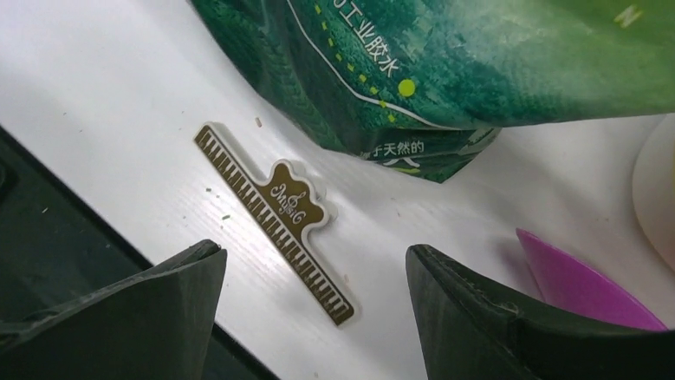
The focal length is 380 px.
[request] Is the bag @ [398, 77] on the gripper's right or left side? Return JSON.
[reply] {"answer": "right"}
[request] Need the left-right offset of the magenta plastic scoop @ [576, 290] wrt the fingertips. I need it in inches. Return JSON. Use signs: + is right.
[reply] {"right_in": 4}
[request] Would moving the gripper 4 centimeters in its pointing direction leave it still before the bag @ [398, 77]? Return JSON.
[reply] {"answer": false}
